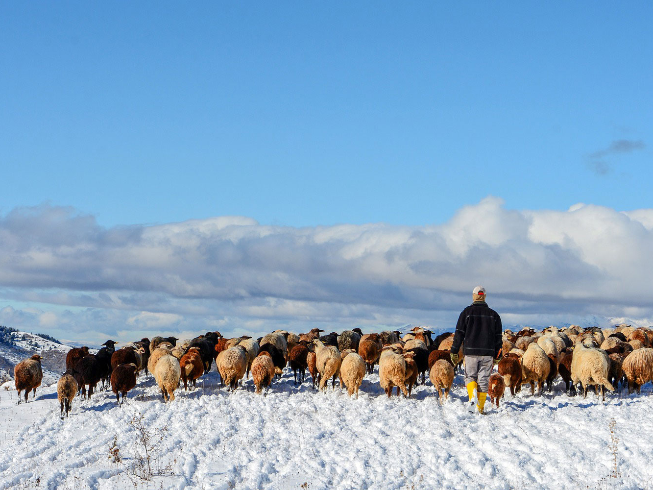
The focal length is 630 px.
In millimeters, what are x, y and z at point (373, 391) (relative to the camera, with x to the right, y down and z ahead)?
(1442, 4538, 19517)

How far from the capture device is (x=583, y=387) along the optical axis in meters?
18.2

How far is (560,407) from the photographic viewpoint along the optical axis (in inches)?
620

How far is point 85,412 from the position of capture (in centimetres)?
1788

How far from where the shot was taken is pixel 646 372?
1780 cm

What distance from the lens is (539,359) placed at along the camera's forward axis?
1804cm

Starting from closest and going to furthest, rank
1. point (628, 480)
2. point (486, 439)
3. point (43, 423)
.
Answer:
1. point (628, 480)
2. point (486, 439)
3. point (43, 423)

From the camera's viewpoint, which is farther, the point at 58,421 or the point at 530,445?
the point at 58,421

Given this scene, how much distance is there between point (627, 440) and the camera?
1271 cm

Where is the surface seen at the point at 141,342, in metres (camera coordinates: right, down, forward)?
(-8.52, 4.53, 29.19)

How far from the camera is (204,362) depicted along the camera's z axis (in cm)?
2438

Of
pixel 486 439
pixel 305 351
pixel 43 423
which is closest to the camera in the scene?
pixel 486 439

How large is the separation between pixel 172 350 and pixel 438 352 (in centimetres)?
1042

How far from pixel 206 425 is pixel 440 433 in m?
5.67

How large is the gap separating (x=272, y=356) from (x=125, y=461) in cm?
1053

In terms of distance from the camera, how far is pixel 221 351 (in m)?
24.8

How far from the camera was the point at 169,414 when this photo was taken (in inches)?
663

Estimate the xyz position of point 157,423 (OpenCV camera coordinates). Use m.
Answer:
(-4.25, 4.50, 15.90)

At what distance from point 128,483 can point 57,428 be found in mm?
6163

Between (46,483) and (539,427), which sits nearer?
(46,483)

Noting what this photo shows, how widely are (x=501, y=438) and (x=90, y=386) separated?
13462mm

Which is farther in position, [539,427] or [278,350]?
[278,350]

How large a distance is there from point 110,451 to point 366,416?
6.15 meters
